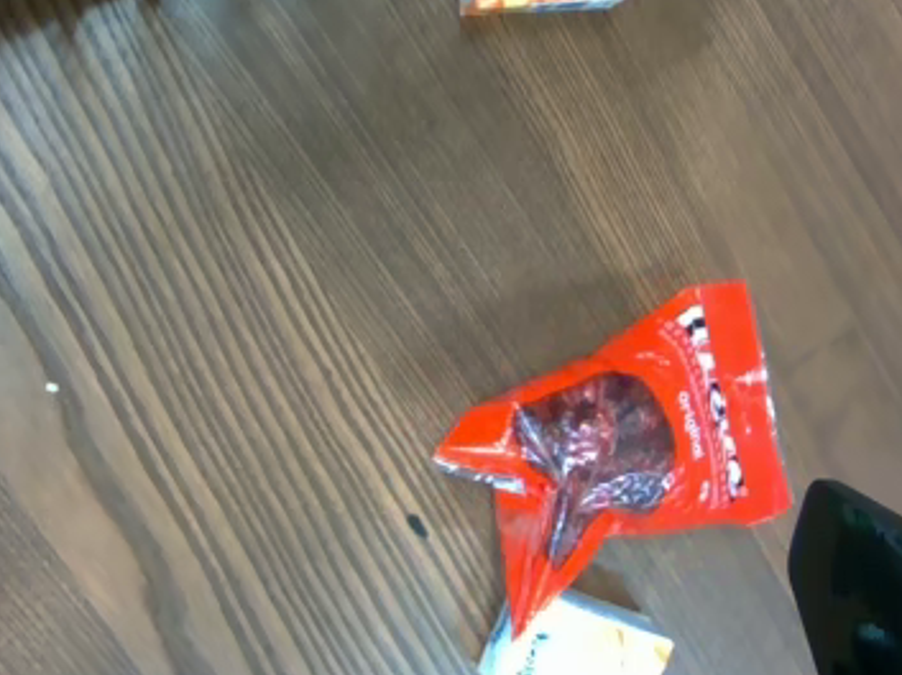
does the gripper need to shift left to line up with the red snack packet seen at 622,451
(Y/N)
N.
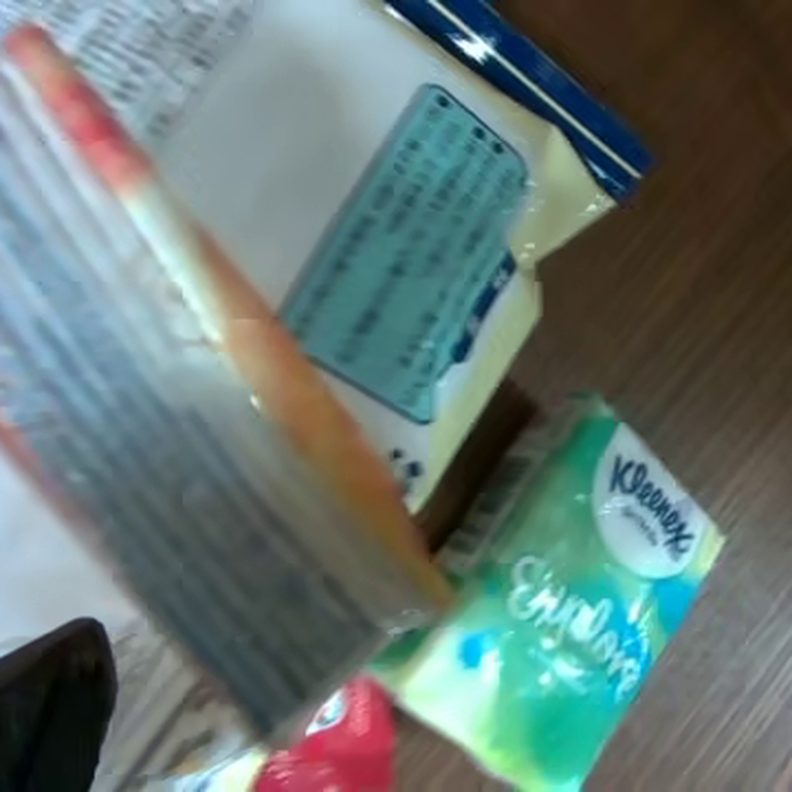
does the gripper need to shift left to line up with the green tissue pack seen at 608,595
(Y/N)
N.
